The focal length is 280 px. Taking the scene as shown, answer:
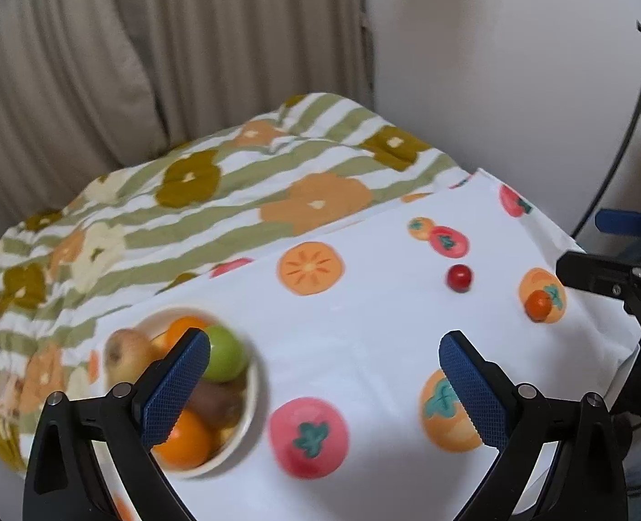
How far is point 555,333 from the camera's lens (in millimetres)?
248

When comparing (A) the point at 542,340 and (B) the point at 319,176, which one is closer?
(A) the point at 542,340

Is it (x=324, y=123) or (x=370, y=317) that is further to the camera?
(x=324, y=123)

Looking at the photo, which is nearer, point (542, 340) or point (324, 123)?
point (542, 340)

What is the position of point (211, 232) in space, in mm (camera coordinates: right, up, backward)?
(-287, 71, -692)

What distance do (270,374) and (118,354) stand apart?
0.545ft

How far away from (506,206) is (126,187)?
121.0 centimetres

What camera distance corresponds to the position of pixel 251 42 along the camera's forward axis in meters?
0.91

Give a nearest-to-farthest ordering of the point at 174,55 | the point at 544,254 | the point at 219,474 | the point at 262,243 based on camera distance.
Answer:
the point at 219,474, the point at 544,254, the point at 262,243, the point at 174,55

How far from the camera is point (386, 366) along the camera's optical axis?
266 mm

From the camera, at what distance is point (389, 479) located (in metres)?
0.19

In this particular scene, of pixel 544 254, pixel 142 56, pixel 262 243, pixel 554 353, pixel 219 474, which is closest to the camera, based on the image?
pixel 219 474

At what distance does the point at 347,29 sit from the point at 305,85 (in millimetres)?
368

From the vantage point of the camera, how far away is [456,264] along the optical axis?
1.023 feet

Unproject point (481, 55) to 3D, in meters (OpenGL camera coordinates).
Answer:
(0.522, 0.661, -0.608)

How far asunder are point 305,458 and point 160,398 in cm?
20.6

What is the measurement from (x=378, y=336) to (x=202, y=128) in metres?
1.22

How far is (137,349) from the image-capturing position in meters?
0.23

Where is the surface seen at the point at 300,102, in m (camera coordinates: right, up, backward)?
(-0.086, 0.644, -1.010)

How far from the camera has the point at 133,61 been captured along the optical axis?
63.8cm

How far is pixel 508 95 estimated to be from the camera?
1.995 feet

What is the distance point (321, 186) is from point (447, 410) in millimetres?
637

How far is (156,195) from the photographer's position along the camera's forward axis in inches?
31.98
